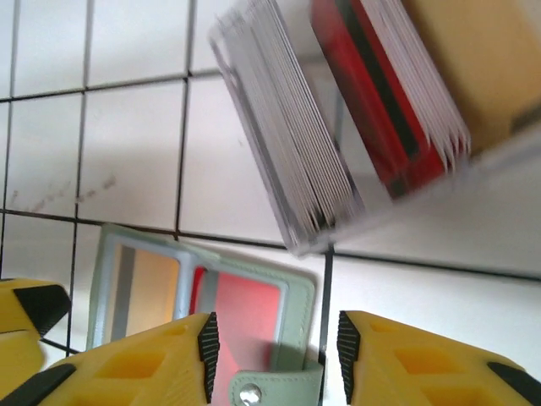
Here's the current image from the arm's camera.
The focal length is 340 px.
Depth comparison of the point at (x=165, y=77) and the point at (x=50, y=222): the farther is the point at (x=50, y=222).
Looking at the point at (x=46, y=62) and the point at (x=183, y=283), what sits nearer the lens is the point at (x=183, y=283).
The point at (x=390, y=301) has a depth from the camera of 0.156 metres.
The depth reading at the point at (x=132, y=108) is 0.232 metres.
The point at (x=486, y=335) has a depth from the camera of 0.140 metres.
